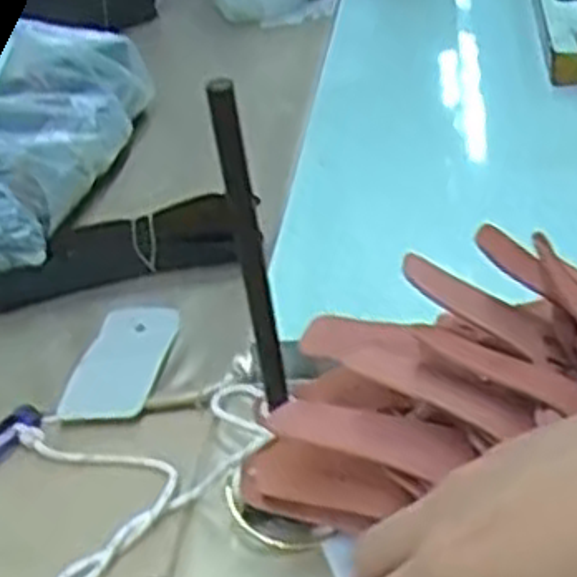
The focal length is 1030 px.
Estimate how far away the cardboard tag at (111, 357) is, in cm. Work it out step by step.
Edge pixels: (56, 419), (177, 311)
Real span: about 10.1 cm
Apparent span = sqrt((177 - 56)^2 + (419 - 311)^2) = 162 px
Distance = focal length * real span / apparent span = 1030 * 10.1 / 162 = 64.2 cm
